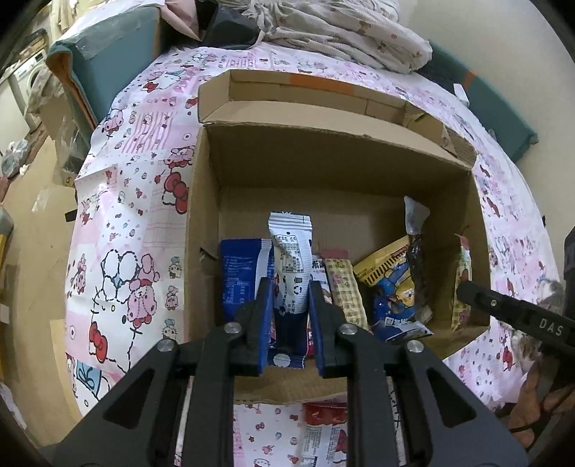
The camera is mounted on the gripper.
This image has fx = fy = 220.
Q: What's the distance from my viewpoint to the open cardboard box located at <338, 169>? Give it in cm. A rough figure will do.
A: approximately 20cm
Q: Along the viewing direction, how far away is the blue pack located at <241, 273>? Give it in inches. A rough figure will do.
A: approximately 7in
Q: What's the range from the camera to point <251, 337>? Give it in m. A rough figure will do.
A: approximately 0.08m
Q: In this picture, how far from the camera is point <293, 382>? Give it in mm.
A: approximately 128mm
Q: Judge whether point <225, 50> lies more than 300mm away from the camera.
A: yes
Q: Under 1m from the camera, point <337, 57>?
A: yes
